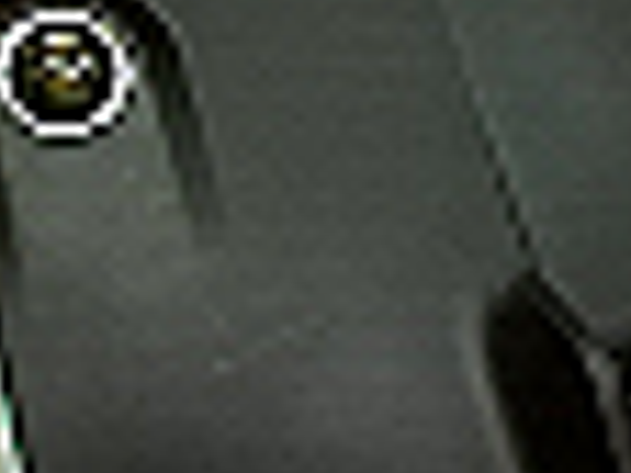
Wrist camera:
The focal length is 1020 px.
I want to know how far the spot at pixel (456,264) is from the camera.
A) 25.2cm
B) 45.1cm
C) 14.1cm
B)
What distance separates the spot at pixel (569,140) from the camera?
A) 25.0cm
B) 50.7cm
B)
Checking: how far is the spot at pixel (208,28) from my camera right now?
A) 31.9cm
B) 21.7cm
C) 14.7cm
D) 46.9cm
D)
